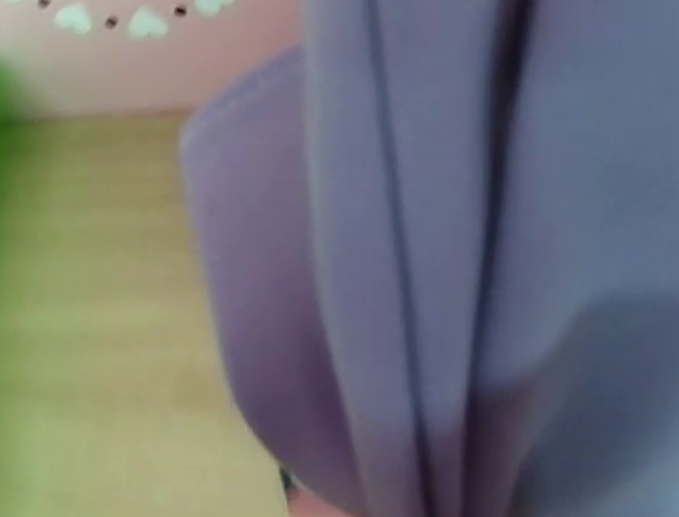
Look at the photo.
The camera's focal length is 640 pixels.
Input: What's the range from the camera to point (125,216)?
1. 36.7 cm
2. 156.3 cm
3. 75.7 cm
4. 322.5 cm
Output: 1
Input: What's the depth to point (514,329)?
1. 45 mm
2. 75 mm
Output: 2
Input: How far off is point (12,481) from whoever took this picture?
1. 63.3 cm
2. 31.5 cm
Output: 2
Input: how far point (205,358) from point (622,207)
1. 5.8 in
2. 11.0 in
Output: 2
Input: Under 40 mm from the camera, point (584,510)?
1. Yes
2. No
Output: 2
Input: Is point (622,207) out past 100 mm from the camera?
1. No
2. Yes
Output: 1
